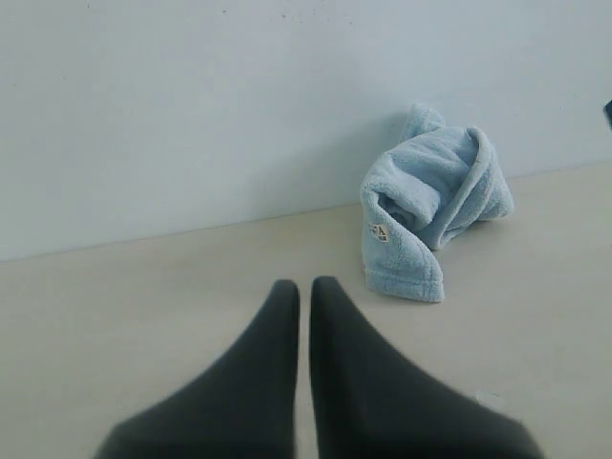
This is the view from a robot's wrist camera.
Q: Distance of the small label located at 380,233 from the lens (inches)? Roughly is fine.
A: It's about 19 in away.
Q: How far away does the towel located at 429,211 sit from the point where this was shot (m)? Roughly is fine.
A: Estimated at 0.51 m.
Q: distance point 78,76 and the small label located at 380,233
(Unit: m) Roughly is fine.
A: approx 0.41 m
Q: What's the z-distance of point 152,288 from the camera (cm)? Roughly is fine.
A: Depth: 56 cm.
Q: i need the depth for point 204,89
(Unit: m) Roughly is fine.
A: 0.62 m or so.
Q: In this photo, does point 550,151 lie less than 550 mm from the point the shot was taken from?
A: No.
